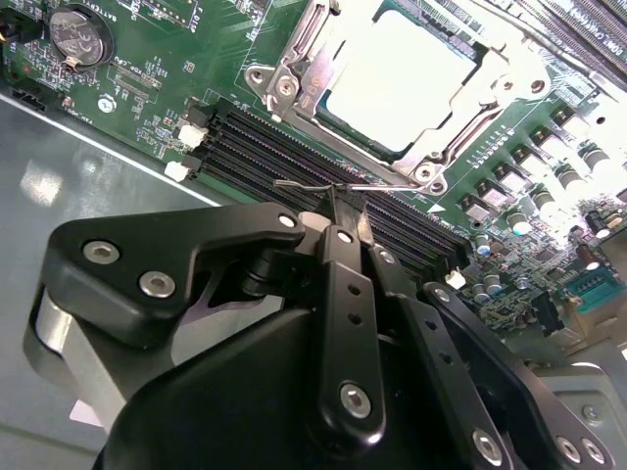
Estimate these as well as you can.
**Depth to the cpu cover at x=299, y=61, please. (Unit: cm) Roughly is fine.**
15 cm

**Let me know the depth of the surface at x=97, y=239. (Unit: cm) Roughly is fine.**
8 cm

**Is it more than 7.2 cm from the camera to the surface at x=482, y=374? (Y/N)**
Y

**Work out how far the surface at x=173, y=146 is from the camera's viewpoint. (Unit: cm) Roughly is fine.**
18 cm

